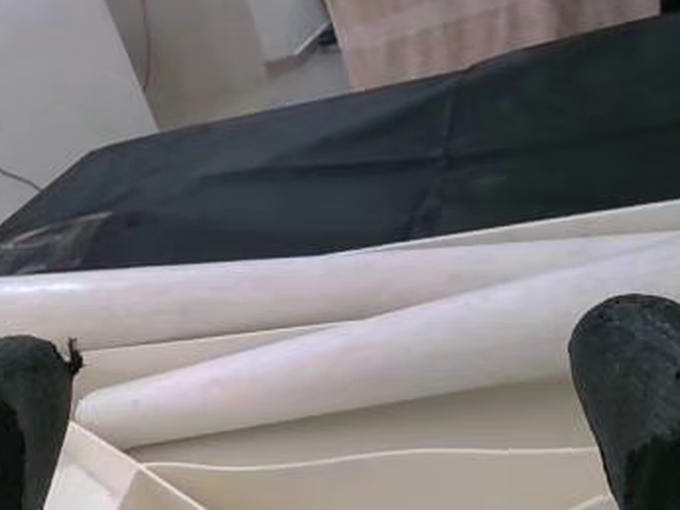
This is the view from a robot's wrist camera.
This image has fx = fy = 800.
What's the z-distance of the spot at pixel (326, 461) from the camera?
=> 22.8 centimetres
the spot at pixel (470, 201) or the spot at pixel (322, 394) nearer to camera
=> The spot at pixel (322, 394)
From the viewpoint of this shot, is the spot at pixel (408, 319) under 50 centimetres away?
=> Yes
